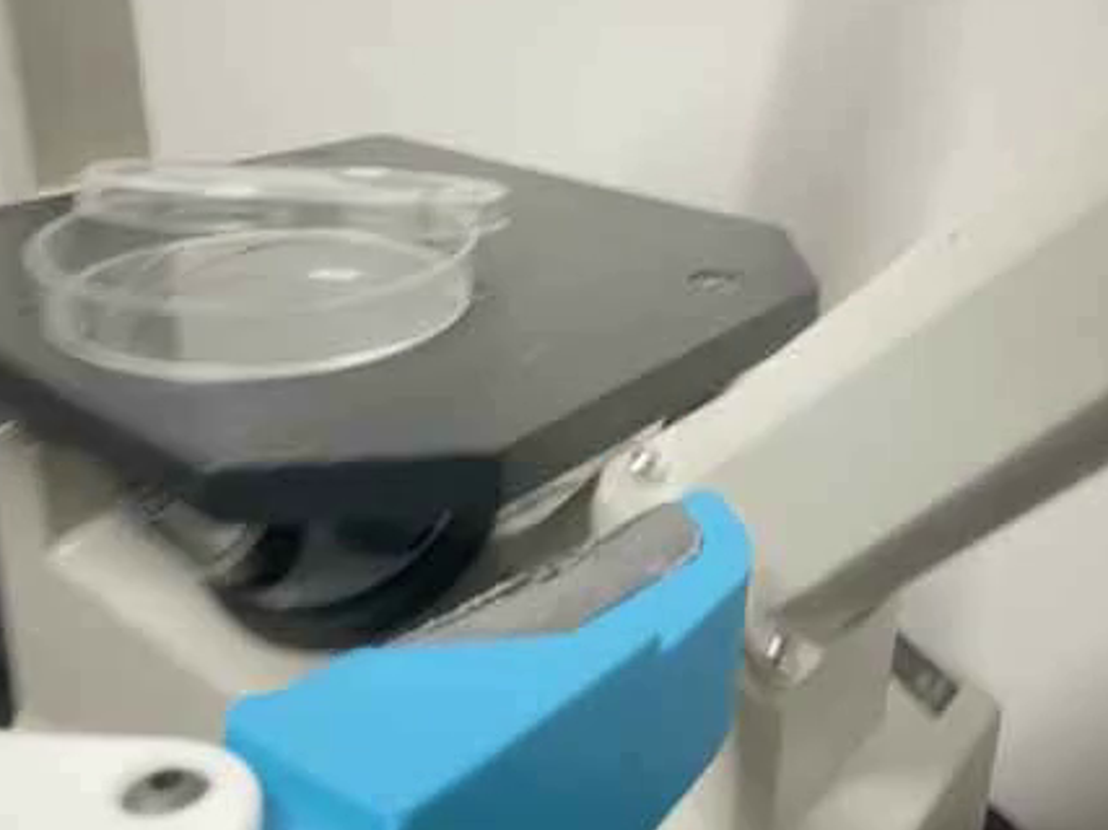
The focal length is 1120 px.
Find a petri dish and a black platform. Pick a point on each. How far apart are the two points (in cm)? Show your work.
Petri dish: at (367, 237), depth ≈ 27.2 cm
Black platform: at (621, 302), depth ≈ 24.8 cm
Offset across the image ≈ 6.3 cm
Depth offset = 27.2 - 24.8 = 2.4 cm
Straight-line distance = √(offset across the image² + depth offset²) = √(6.3² + 2.4²) = 6.7 cm
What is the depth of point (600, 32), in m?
0.465
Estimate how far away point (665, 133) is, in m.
0.459
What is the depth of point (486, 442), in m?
0.185
